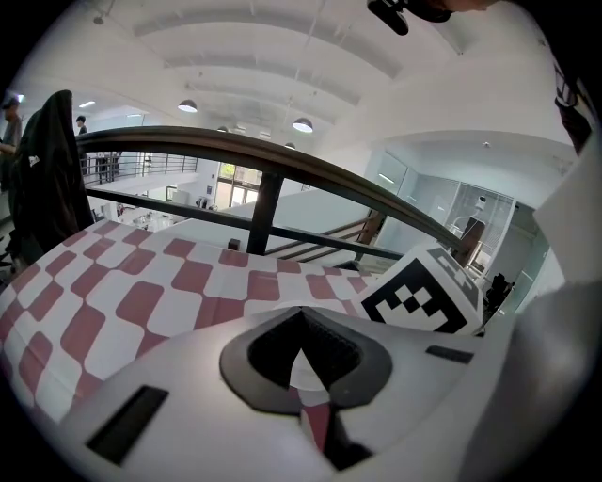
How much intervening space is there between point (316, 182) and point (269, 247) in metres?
1.803

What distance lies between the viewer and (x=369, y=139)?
240.0 cm

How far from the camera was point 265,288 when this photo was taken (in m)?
0.271

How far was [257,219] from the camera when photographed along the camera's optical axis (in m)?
0.395

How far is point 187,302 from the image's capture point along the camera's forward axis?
0.596 ft

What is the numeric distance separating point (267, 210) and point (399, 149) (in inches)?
138.72

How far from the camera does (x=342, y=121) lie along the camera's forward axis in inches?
141.62

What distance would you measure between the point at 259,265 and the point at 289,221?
1.683m

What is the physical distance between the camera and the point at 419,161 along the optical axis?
95.02 inches

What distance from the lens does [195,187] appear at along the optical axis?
20.646ft

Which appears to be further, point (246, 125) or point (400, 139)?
point (246, 125)

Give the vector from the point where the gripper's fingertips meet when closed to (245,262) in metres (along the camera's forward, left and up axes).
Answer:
(0.214, 0.140, -0.001)

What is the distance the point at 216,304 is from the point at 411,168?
15.181 feet

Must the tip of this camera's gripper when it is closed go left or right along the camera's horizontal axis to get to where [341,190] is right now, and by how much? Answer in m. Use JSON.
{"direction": "right", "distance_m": 0.118}

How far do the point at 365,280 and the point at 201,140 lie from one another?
614mm

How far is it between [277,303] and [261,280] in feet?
0.219

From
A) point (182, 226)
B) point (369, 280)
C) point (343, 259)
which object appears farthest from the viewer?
point (343, 259)

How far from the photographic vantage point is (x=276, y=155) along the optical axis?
0.327 metres

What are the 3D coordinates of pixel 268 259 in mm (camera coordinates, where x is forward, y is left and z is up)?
(364, 83, -52)

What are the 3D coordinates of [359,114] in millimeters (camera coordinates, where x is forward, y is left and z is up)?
(2746, -1515, 3184)

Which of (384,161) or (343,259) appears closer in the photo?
(343,259)

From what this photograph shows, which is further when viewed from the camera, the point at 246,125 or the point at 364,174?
the point at 246,125

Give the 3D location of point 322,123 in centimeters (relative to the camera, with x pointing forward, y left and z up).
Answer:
(437.4, -81.9, 430.2)

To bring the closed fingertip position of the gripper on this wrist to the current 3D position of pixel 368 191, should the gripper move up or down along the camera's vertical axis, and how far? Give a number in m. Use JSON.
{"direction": "up", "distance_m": 0.206}

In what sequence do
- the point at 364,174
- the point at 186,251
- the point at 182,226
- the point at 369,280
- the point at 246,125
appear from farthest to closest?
the point at 246,125, the point at 364,174, the point at 182,226, the point at 369,280, the point at 186,251

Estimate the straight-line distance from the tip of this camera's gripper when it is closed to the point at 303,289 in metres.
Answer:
0.202

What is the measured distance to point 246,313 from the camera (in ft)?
0.681
